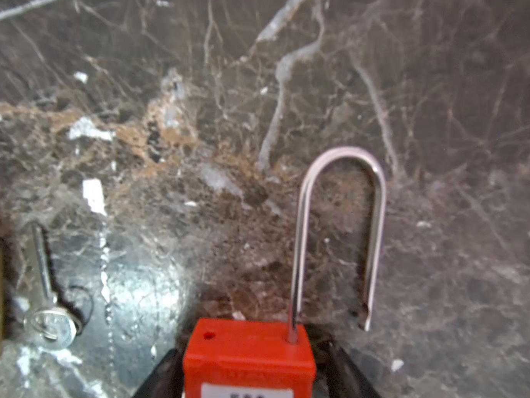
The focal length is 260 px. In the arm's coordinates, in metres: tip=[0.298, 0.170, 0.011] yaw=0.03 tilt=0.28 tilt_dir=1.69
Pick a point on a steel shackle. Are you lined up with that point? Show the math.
Steel shackle: at (341, 152)
Where the gripper would land: (251, 364)
Gap right in the picture ≈ 0.029 m
Gap up in the picture ≈ 0.070 m
Picture right, in the arm's axes = (cos(yaw), sin(yaw)) = (cos(0.03), sin(0.03)) = (1.000, 0.030)
Picture up, in the arm's axes = (-sin(yaw), cos(yaw)) = (-0.030, 1.000)
Move = gap right · picture right + gap up · picture up = 0.029 · (1.000, 0.030) + 0.070 · (-0.030, 1.000) = (0.027, 0.071) m
Target = tip + move = (0.298, 0.170) + (0.027, 0.071) = (0.325, 0.241) m
Length of the move = √(0.027² + 0.071²) = 0.076 m
Lined up (within 0.02 m)? 0.076 ≥ 0.02, so no
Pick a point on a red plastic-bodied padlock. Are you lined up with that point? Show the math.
Red plastic-bodied padlock: at (249, 363)
Where the gripper would land: (251, 364)
Gap right in the picture ≈ -0.001 m
Gap up in the picture ≈ 0.013 m
Picture right, in the arm's axes = (cos(yaw), sin(yaw)) = (cos(0.03), sin(0.03)) = (1.000, 0.030)
Picture up, in the arm's axes = (-sin(yaw), cos(yaw)) = (-0.030, 1.000)
Move = gap right · picture right + gap up · picture up = -0.001 · (1.000, 0.030) + 0.013 · (-0.030, 1.000) = (-0.001, 0.013) m
Target = tip + move = (0.298, 0.170) + (-0.001, 0.013) = (0.297, 0.183) m
Length of the move = √((-0.001)² + 0.013²) = 0.013 m
Lined up (within 0.02 m)? 0.013 < 0.02, so yes
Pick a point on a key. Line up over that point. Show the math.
Key: at (53, 326)
Where the gripper would land: (251, 364)
Gap right in the picture ≈ -0.072 m
Gap up in the picture ≈ 0.013 m
Picture right, in the arm's axes = (cos(yaw), sin(yaw)) = (cos(0.03), sin(0.03)) = (1.000, 0.030)
Picture up, in the arm's axes = (-sin(yaw), cos(yaw)) = (-0.030, 1.000)
Move = gap right · picture right + gap up · picture up = -0.072 · (1.000, 0.030) + 0.013 · (-0.030, 1.000) = (-0.072, 0.011) m
Target = tip + move = (0.298, 0.170) + (-0.072, 0.011) = (0.226, 0.181) m
Length of the move = √((-0.072)² + 0.011²) = 0.073 m
Lined up to begin with (within 0.02 m)? 0.073 ≥ 0.02, so no
